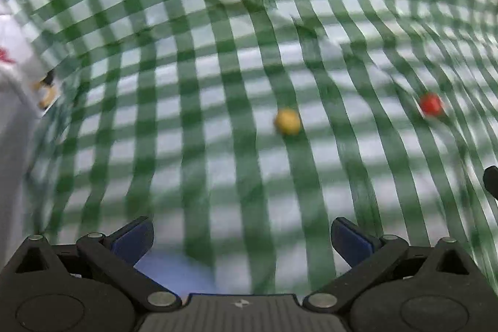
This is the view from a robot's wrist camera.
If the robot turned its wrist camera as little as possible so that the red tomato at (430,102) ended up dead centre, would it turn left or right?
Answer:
right
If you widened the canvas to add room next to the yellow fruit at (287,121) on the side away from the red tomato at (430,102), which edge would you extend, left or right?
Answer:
left
